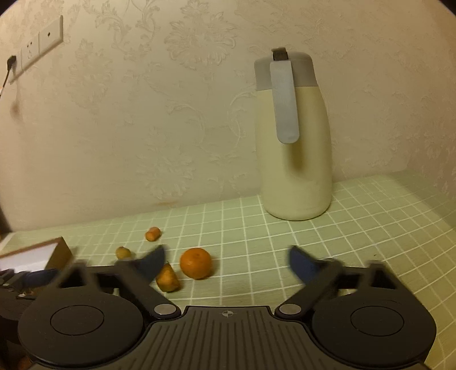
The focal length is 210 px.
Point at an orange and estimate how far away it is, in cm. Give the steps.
Position in the image: (195, 260)
Edge pixels: (195, 247), (196, 279)
Apparent size = √((196 − 195)² + (279 − 247)²) = 32 px
True size ≈ 4.2 cm
Distance = focal length × true size / apparent size = 210 × 4.2 / 32 = 27.6 cm
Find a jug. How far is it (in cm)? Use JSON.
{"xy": [292, 125], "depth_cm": 23.4}
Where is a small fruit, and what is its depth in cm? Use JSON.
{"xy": [168, 283], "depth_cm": 24.0}
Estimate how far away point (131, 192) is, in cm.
47.2
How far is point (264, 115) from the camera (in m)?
0.293
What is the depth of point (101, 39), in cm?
30.8
